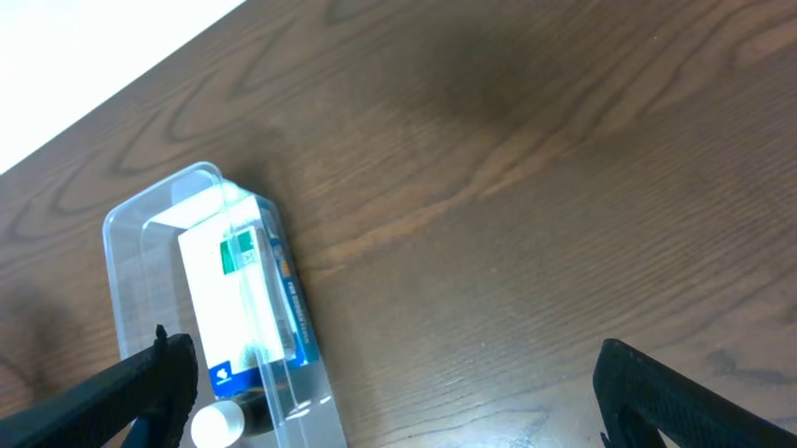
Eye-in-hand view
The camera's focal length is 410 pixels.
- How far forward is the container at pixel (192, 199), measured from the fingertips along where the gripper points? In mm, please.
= 275
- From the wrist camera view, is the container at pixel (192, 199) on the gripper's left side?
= yes
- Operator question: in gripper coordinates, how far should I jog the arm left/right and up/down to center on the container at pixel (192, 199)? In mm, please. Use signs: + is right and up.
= -190, -65
